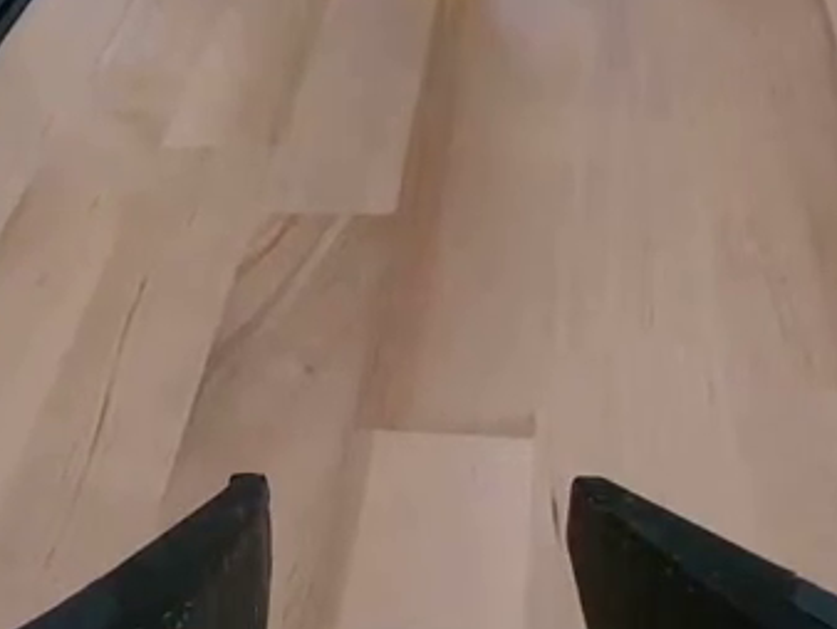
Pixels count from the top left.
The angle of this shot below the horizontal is 51 degrees.
